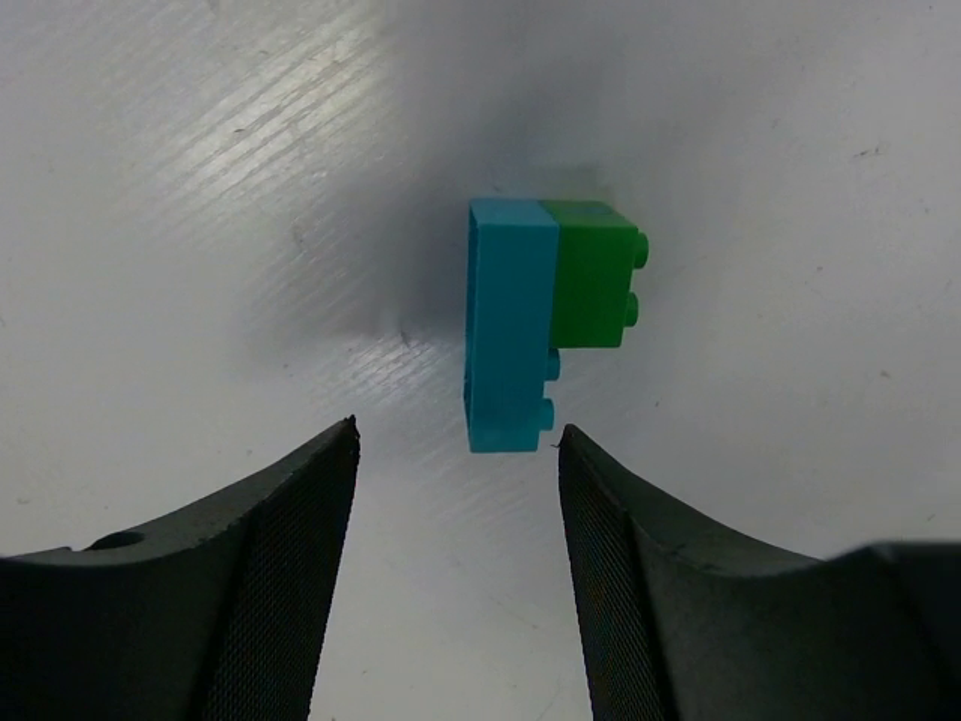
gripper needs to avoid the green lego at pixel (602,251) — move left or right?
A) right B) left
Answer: B
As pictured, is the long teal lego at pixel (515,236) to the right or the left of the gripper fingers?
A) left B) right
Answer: B
